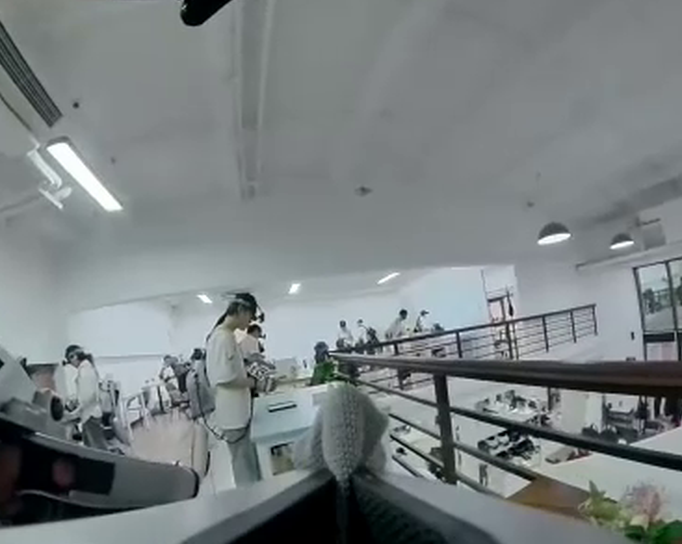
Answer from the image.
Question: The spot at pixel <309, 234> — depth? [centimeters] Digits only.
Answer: 389.3

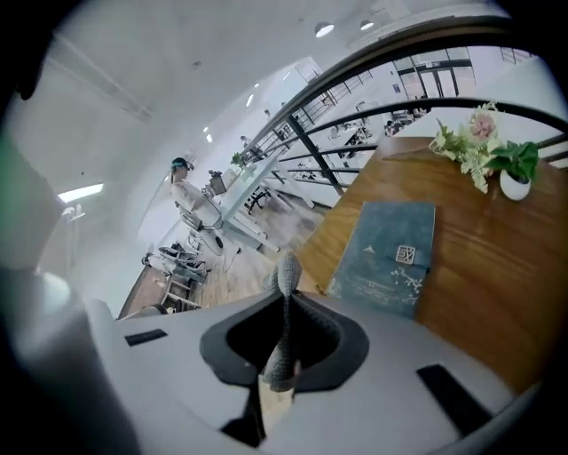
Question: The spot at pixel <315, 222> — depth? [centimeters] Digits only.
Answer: 143.5

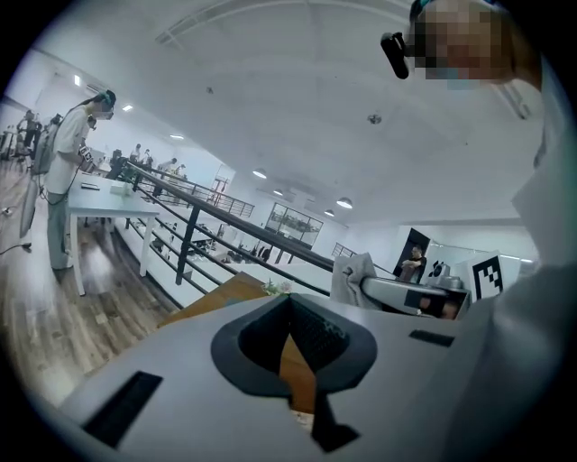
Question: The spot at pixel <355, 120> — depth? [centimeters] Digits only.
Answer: 216.5

